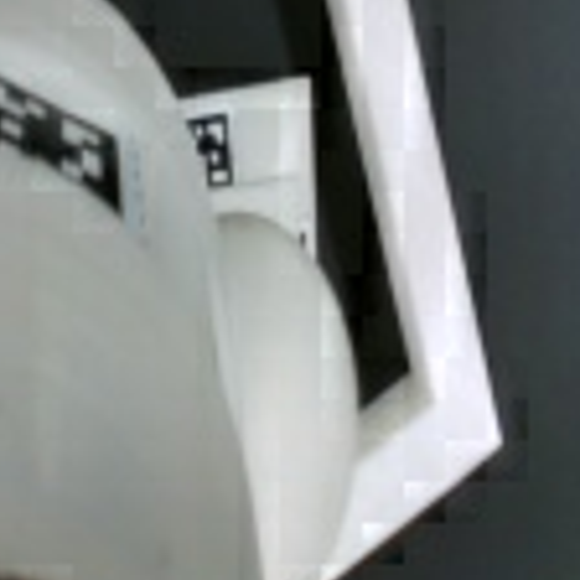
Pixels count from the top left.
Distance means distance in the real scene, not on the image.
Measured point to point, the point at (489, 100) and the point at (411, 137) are 5 cm apart.
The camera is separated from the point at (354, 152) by 33 cm.
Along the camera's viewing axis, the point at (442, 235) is 31 cm out.
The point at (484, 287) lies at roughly 35 cm from the camera.
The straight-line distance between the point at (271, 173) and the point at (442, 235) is 6 cm.
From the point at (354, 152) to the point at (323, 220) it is 2 cm.
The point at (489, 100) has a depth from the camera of 34 cm.
